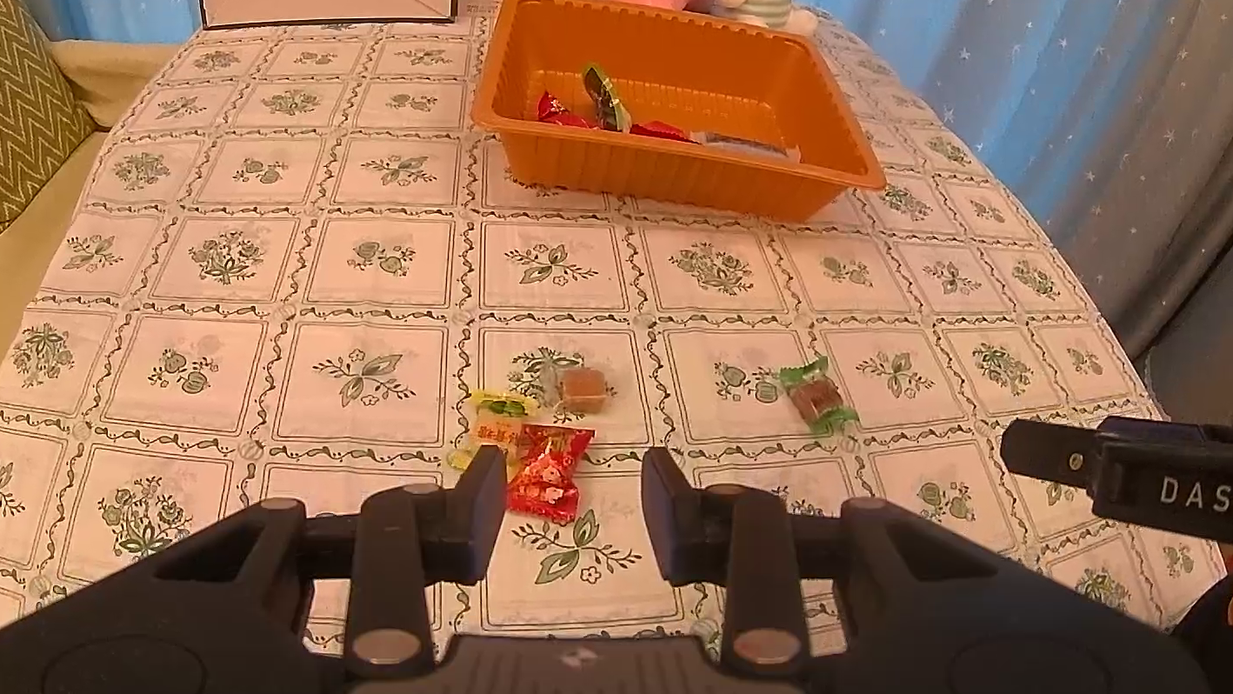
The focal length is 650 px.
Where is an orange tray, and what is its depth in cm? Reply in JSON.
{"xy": [820, 187], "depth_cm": 41.1}
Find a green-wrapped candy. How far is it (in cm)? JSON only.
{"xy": [817, 401], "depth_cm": 32.7}
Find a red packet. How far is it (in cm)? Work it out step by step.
Position in the image: (548, 473)
Edge pixels: (538, 517), (558, 425)
Size in pixels = sqrt((558 - 538)^2 + (517 - 425)^2) = 94 px
True size: about 4.3 cm
Depth = focal length * true size / size in pixels = 650 * 4.3 / 94 = 29.7 cm
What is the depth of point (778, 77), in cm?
53.8
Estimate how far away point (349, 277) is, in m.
0.363
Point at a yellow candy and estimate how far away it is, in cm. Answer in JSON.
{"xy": [498, 417], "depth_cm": 30.0}
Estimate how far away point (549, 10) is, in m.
0.512
